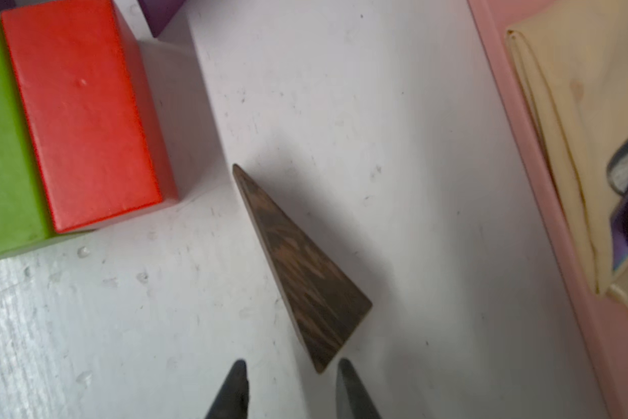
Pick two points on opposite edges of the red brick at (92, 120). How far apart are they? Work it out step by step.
Actual span ≈ 5.9 cm
Opposite edges: (61, 0), (118, 216)
Span in the image = √((118 - 61)² + (216 - 0)²) = 223 px
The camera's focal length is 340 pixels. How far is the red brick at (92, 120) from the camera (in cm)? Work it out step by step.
Depth = focal length × actual span / span in the image = 340 × 5.9 / 223 = 9.0 cm
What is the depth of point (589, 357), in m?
0.152
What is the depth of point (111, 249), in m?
0.120
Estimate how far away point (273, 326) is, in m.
0.128
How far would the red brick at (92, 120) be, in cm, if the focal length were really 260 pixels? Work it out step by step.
Depth = focal length × actual span / span in the image = 260 × 5.9 / 223 = 6.9 cm
